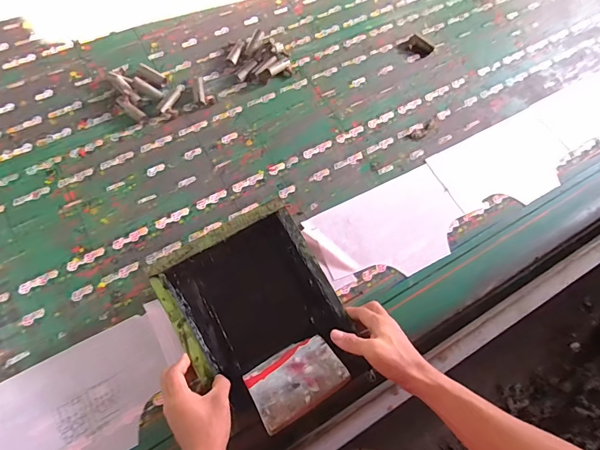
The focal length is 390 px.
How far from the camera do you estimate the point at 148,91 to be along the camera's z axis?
29.44 inches

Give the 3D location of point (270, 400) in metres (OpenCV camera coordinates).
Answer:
(-0.040, 0.231, 0.515)

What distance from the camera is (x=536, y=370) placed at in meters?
1.586

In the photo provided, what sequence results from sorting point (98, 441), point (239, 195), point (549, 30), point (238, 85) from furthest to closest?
1. point (549, 30)
2. point (238, 85)
3. point (239, 195)
4. point (98, 441)

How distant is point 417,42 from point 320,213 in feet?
1.574

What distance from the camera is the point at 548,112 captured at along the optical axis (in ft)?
2.766

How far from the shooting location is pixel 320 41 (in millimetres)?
876

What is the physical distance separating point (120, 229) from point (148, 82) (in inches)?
12.05

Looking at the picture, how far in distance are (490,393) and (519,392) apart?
0.100 meters

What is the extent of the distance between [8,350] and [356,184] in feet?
2.055

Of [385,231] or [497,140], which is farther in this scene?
[497,140]

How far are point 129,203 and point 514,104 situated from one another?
2.602 ft

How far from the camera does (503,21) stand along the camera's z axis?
0.969m

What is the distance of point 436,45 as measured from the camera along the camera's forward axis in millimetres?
896

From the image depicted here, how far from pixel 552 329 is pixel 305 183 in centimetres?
141.9

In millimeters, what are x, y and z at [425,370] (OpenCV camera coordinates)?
(147, 172, 474)

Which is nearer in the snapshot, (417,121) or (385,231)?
(385,231)

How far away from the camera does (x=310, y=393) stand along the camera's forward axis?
0.510 m

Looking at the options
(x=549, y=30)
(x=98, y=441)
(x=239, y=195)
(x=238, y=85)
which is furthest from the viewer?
(x=549, y=30)

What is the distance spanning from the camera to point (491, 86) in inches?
34.32

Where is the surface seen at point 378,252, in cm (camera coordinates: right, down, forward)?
(13.5, 4.9, 69.4)

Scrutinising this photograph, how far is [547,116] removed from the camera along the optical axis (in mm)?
838

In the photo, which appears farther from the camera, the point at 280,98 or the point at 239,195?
the point at 280,98
